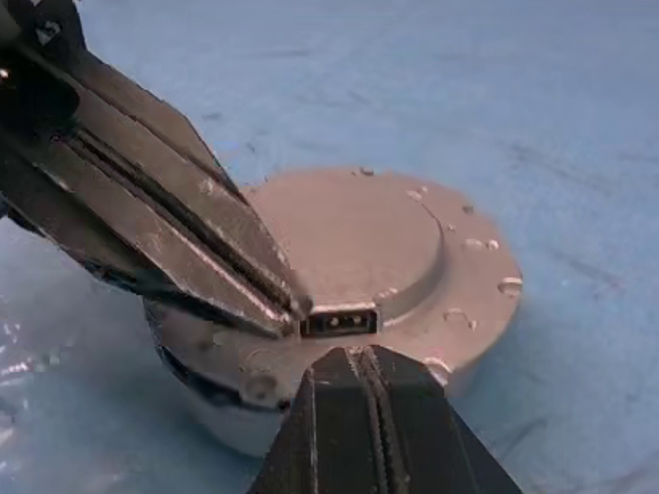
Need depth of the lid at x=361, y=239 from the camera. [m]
0.135
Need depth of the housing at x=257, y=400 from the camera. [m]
0.120
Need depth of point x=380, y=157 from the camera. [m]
0.260
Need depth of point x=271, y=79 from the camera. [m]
0.328
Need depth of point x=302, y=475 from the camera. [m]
0.067
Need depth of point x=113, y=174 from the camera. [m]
0.112
